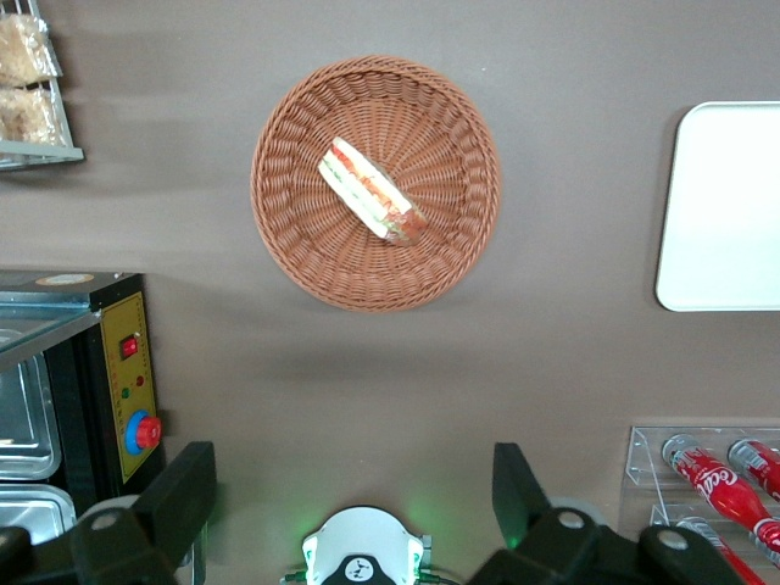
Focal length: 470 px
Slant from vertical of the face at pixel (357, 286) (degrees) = 40
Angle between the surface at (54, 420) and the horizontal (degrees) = 14
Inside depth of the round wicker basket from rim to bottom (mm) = 44
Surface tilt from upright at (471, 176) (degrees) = 35
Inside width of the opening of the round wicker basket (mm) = 274
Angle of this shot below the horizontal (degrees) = 76
